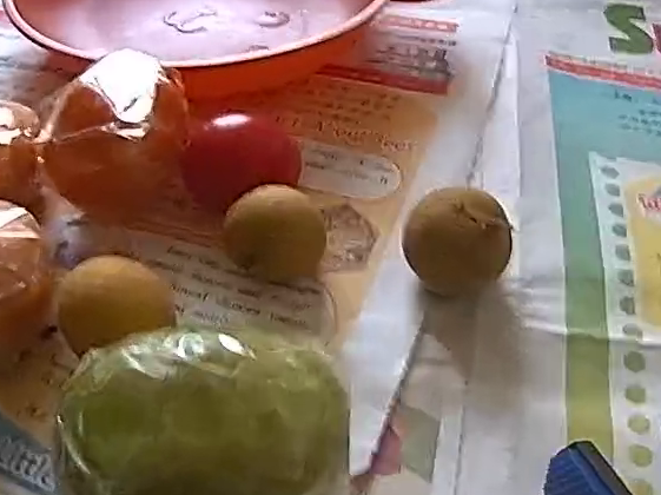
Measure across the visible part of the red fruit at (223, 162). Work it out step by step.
Physical size ≈ 2.9 cm
Edges: (183, 178), (291, 137)
Size in the image = sqrt((291 - 183)^2 + (178 - 137)^2) = 116 px
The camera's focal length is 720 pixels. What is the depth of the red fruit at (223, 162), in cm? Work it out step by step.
Depth = focal length * physical size / size in the image = 720 * 2.9 / 116 = 18.0 cm
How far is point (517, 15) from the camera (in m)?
0.25
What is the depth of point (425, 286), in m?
0.17
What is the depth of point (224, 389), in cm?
11.5
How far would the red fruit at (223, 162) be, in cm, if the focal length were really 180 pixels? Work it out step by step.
Depth = focal length * physical size / size in the image = 180 * 2.9 / 116 = 4.5 cm
